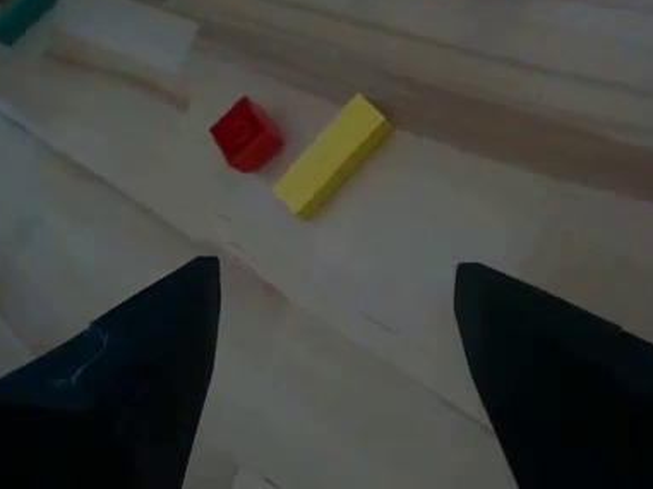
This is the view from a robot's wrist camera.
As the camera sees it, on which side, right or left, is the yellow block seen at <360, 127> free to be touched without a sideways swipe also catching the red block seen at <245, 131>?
Right
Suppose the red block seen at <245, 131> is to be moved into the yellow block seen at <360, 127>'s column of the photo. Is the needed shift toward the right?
Yes
